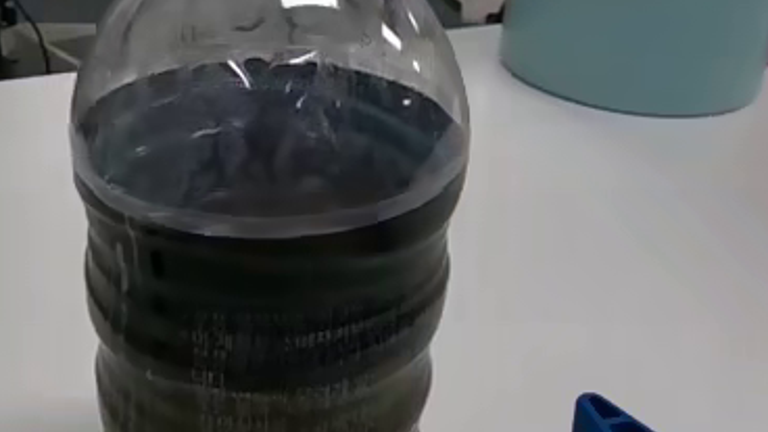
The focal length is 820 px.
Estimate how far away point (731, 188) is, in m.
0.371
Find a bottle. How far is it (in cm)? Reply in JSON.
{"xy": [272, 163], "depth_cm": 11.5}
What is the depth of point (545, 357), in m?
0.266
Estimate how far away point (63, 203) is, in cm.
35.6
